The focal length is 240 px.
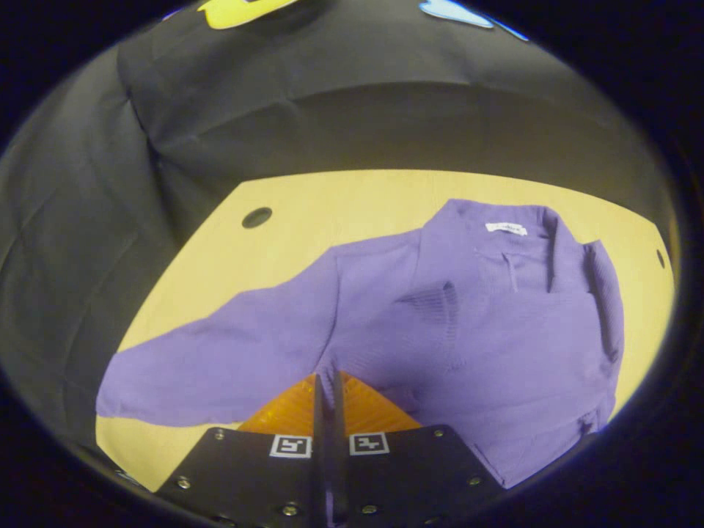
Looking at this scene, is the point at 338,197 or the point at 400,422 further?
the point at 338,197

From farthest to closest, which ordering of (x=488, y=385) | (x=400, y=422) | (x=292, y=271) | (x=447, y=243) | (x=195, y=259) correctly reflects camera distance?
(x=195, y=259), (x=292, y=271), (x=447, y=243), (x=488, y=385), (x=400, y=422)

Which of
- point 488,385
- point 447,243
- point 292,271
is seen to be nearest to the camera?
point 488,385

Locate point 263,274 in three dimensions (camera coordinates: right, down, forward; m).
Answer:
(-0.108, 0.015, 0.274)

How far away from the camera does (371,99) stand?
285 millimetres

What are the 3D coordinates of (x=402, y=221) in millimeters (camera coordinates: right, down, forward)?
(66, -62, 296)

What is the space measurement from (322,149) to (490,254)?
0.352m

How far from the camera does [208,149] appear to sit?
1.473 feet

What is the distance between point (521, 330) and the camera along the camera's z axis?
0.157m

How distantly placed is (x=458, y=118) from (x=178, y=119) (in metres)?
0.637

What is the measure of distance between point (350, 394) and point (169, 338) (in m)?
0.254

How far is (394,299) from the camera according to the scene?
0.210 m

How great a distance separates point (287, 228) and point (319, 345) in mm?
210

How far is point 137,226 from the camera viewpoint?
1.721 feet

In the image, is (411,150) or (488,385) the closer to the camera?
(488,385)

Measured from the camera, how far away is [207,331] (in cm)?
21.6

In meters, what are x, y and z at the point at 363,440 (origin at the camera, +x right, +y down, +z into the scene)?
(0.007, 0.072, 0.063)

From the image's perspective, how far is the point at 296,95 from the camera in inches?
11.83

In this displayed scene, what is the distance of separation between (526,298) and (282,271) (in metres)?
0.268

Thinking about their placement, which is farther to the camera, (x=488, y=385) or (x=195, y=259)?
(x=195, y=259)

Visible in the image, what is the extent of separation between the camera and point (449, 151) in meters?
0.330

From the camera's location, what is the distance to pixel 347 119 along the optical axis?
12.90 inches

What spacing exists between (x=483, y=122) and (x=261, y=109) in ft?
1.289
